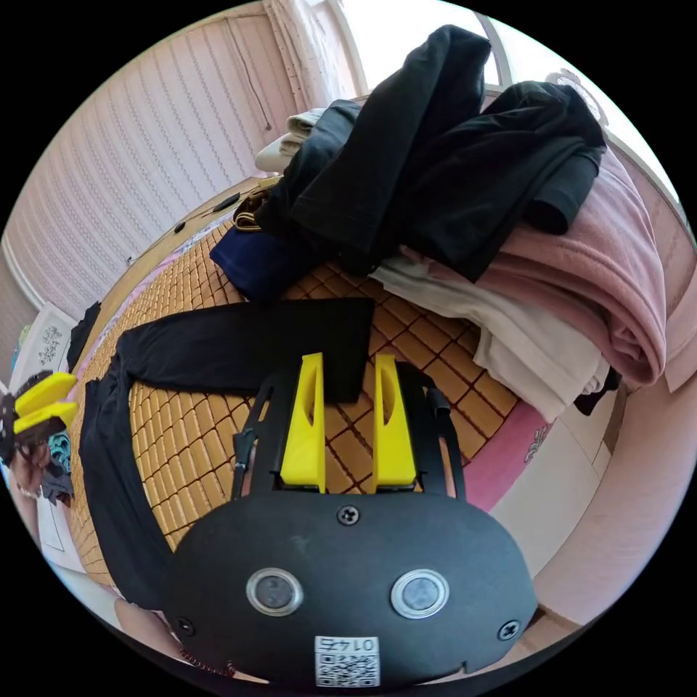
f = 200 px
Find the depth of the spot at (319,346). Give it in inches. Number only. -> 7.1
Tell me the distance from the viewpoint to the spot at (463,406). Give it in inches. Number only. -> 5.3
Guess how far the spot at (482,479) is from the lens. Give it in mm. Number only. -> 109
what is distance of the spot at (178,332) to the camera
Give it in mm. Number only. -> 233
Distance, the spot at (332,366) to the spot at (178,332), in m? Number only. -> 0.249
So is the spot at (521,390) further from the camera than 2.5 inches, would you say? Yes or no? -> yes
